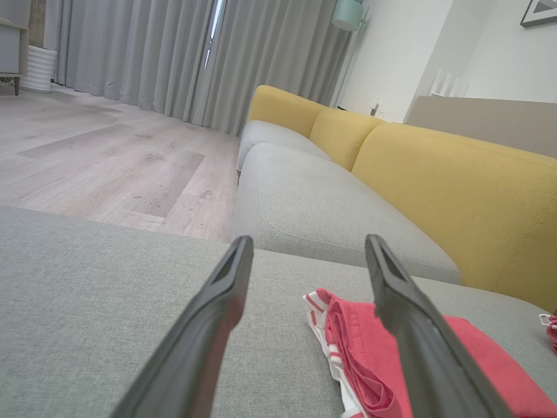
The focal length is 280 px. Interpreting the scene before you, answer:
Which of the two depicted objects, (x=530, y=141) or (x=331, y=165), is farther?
(x=331, y=165)

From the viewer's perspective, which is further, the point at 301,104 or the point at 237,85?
the point at 237,85

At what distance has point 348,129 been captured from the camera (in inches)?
72.34

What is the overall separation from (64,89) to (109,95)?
0.410 metres

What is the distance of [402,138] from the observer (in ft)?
4.083

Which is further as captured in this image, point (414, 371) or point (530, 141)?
point (530, 141)

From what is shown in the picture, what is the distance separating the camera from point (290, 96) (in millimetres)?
2715

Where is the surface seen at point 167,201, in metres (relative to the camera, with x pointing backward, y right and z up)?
(-1.334, -0.499, 0.035)

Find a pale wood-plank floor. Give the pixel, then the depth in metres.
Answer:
(80, 157), 1.527 metres

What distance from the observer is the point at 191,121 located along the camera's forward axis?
11.421 ft

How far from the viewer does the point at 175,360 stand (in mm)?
60

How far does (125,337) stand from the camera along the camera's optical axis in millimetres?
211

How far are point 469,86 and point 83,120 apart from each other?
8.657ft

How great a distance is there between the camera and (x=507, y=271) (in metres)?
0.640

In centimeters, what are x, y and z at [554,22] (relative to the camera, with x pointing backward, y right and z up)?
(-118.1, 129.5, 88.9)

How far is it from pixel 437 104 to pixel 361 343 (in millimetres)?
1701

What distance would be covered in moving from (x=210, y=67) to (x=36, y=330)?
3.571m

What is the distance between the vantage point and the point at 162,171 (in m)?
1.680
